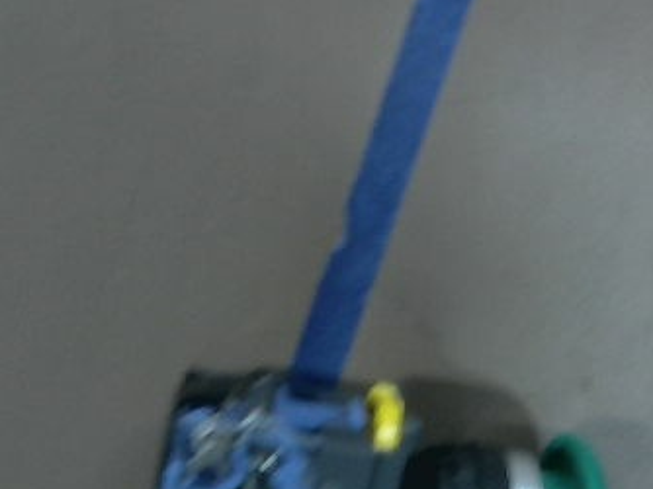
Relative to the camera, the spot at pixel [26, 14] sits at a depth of 16.1 cm.
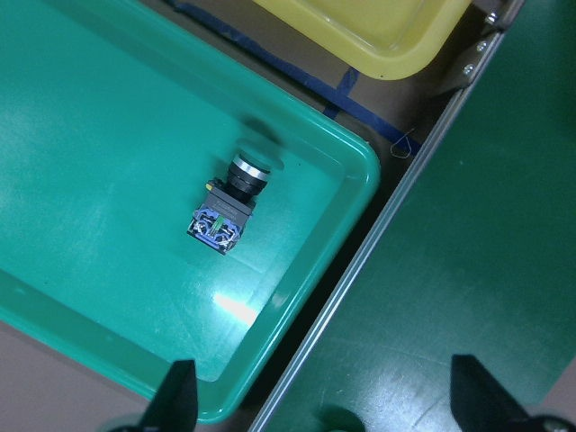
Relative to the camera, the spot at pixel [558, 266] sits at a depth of 25.5 cm.
